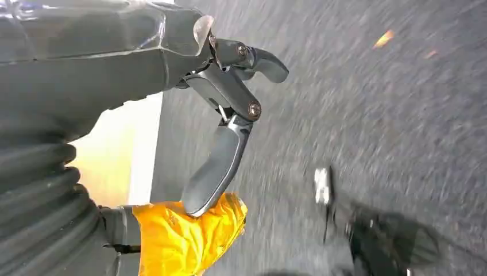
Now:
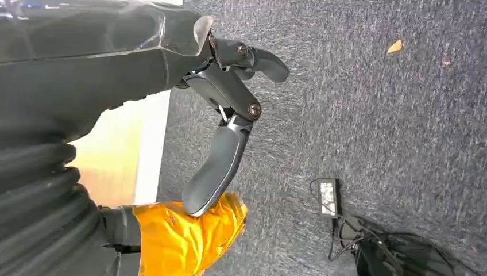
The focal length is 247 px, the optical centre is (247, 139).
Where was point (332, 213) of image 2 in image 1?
[326, 200]
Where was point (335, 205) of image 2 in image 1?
[329, 191]
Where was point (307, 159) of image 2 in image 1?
[301, 149]
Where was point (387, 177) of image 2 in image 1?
[378, 162]
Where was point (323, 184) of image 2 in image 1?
[316, 172]
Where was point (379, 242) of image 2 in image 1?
[371, 223]
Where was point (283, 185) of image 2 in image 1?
[278, 175]
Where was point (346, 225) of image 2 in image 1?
[339, 209]
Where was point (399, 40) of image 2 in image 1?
[389, 31]
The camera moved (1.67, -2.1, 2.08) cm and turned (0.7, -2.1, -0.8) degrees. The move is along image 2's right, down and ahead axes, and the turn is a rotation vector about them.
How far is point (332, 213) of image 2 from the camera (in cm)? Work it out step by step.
Match in image 1: (326, 200)
Lens distortion: small
With the camera's turn undone = (326, 200) rotated by (-0.7, 2.1, 0.8) degrees = (335, 205)
Shift in y = 205 − 213 = -8 px, too small to triangulate
Estimated depth ≈ 67.9 cm
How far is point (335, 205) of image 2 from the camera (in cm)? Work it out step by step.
Match in image 1: (329, 191)
Lens distortion: small
With the camera's turn undone = (329, 191) rotated by (-0.7, 2.1, 0.8) degrees = (339, 196)
Shift in y = 196 − 205 = -9 px, too small to triangulate
Estimated depth ≈ 67.6 cm
